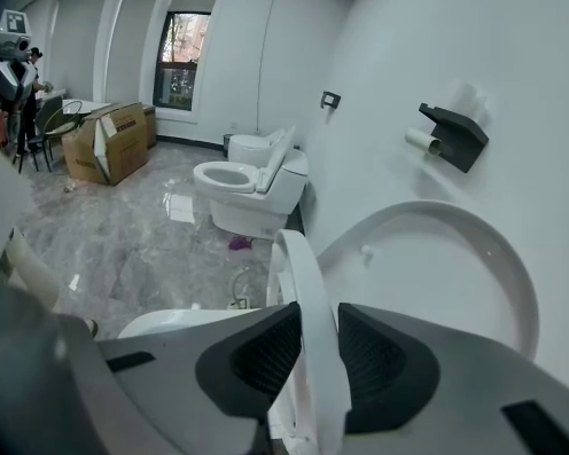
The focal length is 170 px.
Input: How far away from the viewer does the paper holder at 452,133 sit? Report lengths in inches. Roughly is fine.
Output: 11 inches
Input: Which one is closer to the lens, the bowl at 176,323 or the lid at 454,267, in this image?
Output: the lid
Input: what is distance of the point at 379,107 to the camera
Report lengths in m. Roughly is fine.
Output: 0.62 metres
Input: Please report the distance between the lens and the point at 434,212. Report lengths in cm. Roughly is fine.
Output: 18 centimetres
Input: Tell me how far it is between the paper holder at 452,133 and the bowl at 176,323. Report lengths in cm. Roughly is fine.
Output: 93 centimetres
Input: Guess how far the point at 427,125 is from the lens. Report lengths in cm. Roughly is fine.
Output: 37 centimetres
